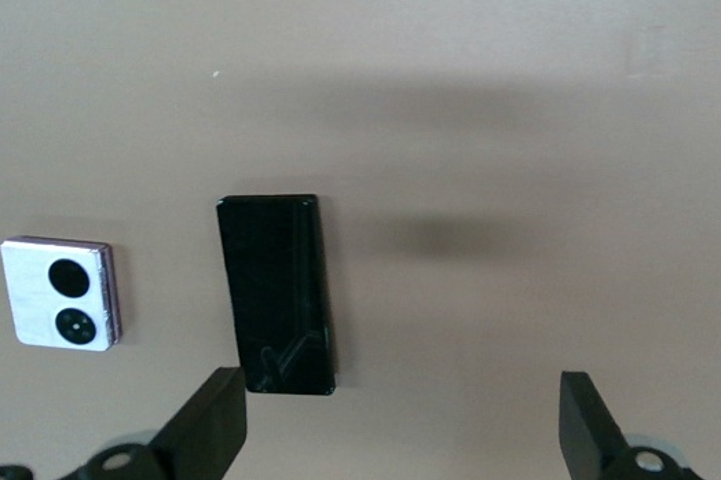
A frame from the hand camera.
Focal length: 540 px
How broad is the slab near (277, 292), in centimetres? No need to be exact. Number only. 7
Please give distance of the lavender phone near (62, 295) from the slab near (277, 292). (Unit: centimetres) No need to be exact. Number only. 17
